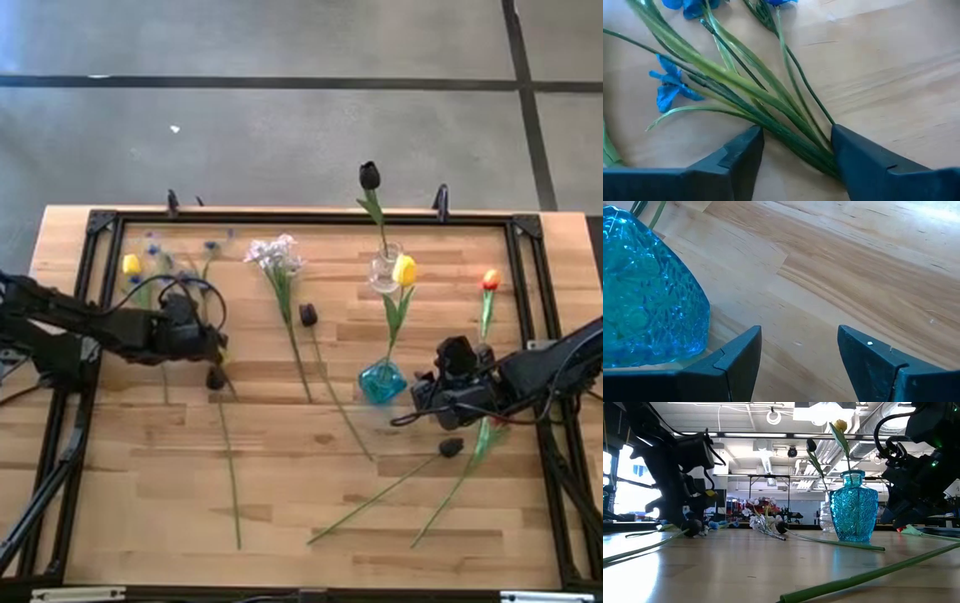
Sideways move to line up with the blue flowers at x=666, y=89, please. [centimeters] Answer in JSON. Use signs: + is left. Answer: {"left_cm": 8}
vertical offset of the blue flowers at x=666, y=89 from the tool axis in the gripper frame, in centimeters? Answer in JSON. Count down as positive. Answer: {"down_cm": -3}
